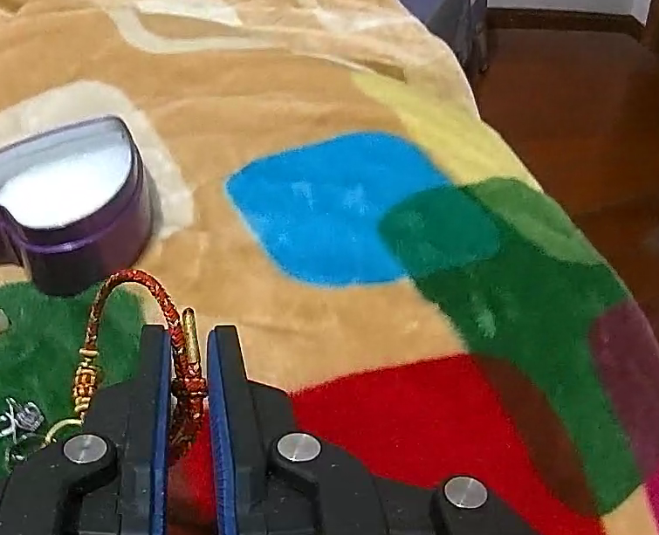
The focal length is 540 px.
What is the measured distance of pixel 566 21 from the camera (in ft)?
5.666

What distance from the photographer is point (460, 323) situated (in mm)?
202

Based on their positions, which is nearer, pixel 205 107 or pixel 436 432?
pixel 436 432

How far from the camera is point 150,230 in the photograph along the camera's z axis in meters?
0.236

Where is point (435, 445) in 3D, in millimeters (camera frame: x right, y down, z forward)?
(36, 57, 166)

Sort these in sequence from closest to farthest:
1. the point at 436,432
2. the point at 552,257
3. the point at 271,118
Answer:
the point at 436,432 → the point at 552,257 → the point at 271,118

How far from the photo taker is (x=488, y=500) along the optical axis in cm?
7.6

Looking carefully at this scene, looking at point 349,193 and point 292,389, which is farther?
point 349,193

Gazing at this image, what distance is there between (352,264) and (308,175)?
0.062 metres

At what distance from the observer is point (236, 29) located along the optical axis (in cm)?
39.0

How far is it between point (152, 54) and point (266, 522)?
0.341 metres

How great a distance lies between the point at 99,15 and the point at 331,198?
0.887 feet

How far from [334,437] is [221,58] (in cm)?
27.2

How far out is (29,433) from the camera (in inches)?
6.40

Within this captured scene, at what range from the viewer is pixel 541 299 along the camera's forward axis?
0.221 metres

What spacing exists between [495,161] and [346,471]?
0.834 ft

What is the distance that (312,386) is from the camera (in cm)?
17.6

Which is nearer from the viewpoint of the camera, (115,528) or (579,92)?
(115,528)

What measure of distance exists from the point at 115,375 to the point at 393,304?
0.347ft

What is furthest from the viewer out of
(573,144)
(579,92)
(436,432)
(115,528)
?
(579,92)

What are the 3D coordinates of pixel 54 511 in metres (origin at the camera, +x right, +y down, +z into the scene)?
(-0.035, 0.035, 0.062)

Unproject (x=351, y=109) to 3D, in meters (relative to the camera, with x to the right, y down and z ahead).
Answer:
(0.015, -0.087, 0.296)

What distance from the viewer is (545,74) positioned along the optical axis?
153.1 cm
